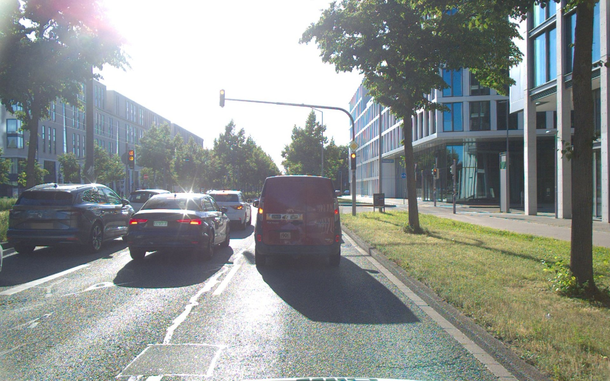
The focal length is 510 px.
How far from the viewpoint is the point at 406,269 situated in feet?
30.7

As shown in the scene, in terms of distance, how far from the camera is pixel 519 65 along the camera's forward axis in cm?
1531

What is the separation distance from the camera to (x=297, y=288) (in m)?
8.09

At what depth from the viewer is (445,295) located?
6.98m

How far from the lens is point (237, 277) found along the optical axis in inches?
353

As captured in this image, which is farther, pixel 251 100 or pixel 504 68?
pixel 251 100

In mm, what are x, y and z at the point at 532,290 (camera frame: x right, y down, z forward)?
(3186, 1420, 7366)

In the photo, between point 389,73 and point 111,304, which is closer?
point 111,304

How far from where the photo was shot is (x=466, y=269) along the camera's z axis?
9136 mm

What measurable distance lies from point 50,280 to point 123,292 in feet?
6.38

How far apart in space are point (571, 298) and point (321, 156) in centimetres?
6282

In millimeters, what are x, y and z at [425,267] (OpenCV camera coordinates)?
(2044, 1361, 9102)

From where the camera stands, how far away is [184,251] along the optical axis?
10816mm

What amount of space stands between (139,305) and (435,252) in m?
6.81

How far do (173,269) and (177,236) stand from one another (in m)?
0.66

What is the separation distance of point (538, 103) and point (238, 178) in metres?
52.0

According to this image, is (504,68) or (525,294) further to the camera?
(504,68)

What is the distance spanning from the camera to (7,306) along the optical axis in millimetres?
6779

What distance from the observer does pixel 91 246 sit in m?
12.1

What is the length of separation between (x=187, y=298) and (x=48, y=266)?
4.46 m

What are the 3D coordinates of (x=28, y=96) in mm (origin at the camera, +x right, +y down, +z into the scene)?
(-9256, -2834, 16882)

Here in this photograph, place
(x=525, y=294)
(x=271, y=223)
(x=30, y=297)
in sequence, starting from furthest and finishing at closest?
(x=271, y=223) > (x=30, y=297) > (x=525, y=294)

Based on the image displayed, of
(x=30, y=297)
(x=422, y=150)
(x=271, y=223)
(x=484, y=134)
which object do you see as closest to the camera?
(x=30, y=297)
